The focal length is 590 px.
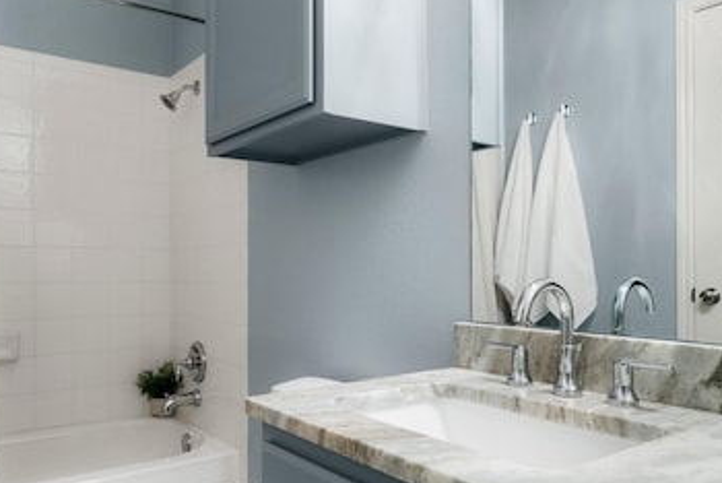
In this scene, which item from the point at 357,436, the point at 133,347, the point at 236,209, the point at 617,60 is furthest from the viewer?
the point at 133,347

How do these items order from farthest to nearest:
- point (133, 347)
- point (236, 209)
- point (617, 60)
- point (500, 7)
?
point (133, 347) → point (236, 209) → point (500, 7) → point (617, 60)

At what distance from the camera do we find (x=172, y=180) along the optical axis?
2.88 m

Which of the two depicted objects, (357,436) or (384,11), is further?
(384,11)

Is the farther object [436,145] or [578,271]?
[436,145]

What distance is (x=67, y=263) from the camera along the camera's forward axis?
8.51 feet

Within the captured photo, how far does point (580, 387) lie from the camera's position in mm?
1095

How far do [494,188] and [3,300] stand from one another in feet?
7.08

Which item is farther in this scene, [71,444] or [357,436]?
[71,444]

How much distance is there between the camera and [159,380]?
2654 mm

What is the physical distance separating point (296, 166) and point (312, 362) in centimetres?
62

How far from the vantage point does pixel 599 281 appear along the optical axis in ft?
3.66

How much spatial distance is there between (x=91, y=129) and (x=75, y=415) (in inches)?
51.8

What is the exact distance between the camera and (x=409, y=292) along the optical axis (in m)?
1.47

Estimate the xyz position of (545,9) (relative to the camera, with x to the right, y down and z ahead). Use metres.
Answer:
(0.37, -0.47, 1.24)

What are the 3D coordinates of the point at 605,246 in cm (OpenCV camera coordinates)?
(45, 1, 111)

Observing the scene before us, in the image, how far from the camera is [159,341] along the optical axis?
9.26ft

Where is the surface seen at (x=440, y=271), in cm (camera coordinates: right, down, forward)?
(18, 7, 140)

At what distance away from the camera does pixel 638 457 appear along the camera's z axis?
27.5 inches

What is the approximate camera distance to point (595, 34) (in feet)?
3.77

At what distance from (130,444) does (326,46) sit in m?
2.15

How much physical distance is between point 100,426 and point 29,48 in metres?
1.70

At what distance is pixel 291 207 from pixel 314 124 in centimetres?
55
